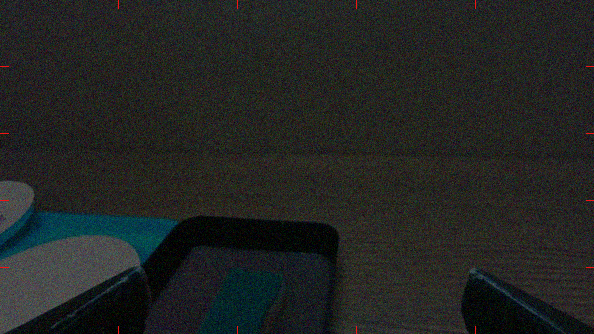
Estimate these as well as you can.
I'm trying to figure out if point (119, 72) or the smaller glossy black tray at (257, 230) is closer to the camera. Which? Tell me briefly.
the smaller glossy black tray at (257, 230)

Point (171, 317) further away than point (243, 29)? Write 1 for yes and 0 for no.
0

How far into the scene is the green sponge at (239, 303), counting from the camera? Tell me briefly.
I'd say 28.0 centimetres.

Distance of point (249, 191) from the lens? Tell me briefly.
52.3 centimetres, roughly.

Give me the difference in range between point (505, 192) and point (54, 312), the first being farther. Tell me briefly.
It's 40.4 centimetres deeper.

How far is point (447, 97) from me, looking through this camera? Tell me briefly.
I'd say 54.7 centimetres.

